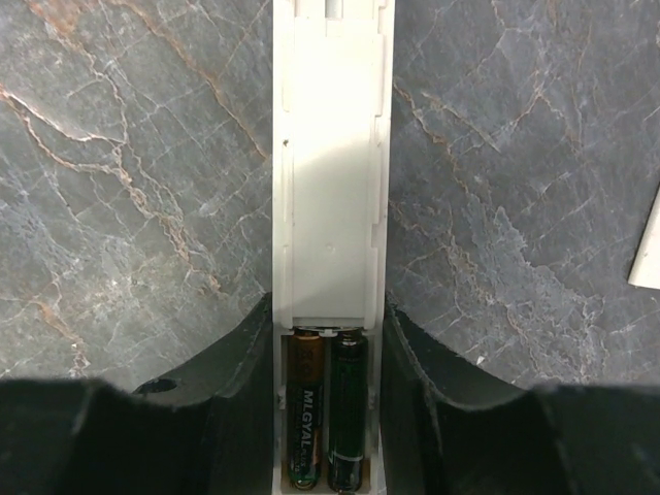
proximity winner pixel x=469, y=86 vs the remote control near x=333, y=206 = remote control near x=333, y=206
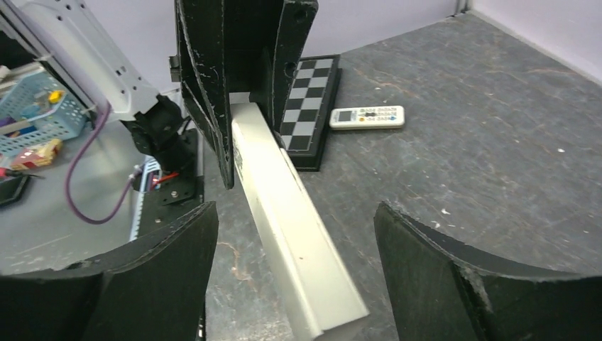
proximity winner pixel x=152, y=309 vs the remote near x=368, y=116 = pixel x=152, y=309
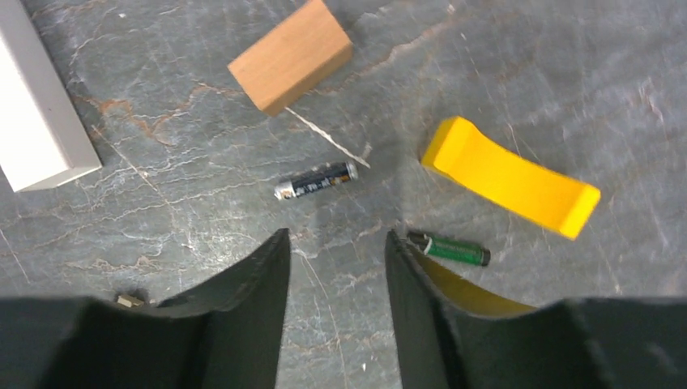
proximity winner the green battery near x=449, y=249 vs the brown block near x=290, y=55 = brown block
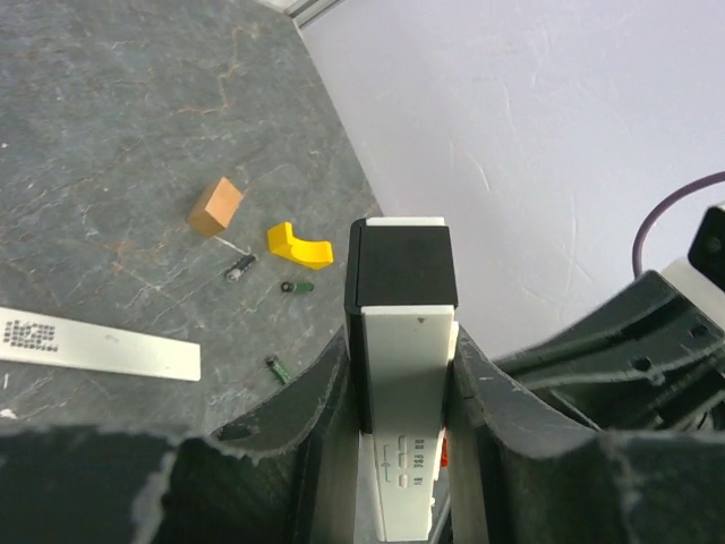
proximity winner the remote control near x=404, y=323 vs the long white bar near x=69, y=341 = remote control
